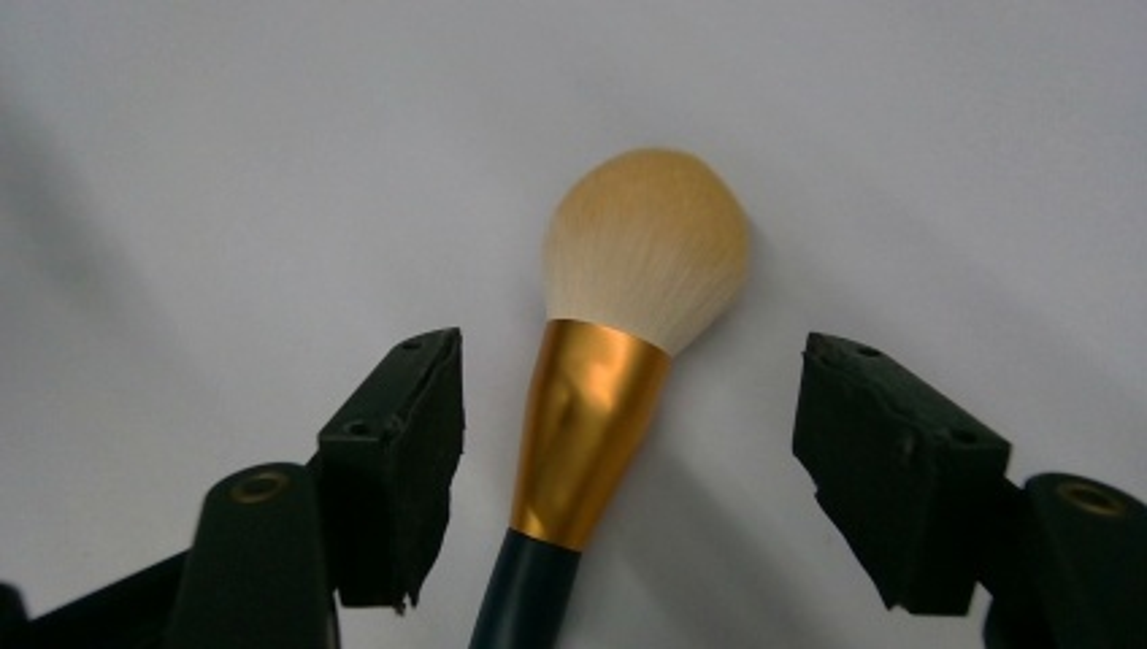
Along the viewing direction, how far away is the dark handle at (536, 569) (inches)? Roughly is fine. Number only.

5

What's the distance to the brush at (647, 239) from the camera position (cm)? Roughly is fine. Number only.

13

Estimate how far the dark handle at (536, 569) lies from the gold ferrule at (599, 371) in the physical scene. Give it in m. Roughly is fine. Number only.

0.04

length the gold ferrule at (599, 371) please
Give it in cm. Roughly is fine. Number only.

5

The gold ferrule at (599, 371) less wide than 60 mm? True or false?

True.

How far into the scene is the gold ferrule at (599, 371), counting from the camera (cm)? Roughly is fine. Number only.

13

